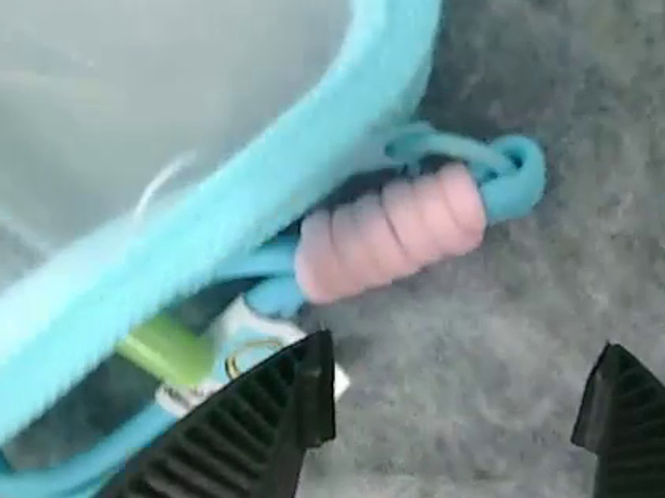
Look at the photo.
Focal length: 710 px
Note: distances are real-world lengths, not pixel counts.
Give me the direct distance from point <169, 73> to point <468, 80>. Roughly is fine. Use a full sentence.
Point <468, 80> lies at a distance from point <169, 73> of about 53 millimeters.

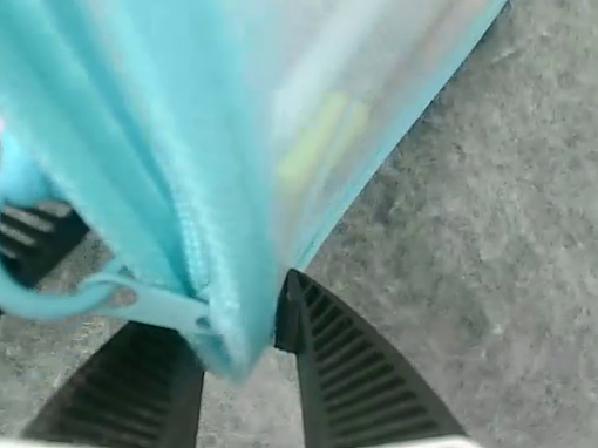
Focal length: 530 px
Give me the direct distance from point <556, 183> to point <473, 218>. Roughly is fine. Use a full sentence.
Point <473, 218> lies at a distance from point <556, 183> of about 38 millimeters.

